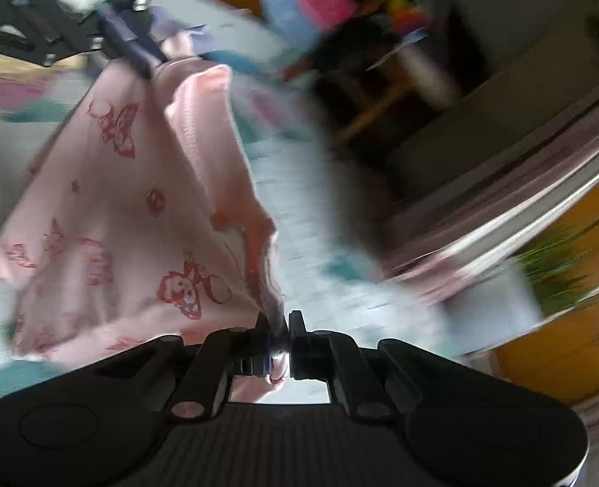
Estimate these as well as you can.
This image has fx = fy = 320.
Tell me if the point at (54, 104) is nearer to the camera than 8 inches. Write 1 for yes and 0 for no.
0
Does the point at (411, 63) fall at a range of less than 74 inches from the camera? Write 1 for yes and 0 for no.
1
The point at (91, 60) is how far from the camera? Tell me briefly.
Approximately 17.8 inches.
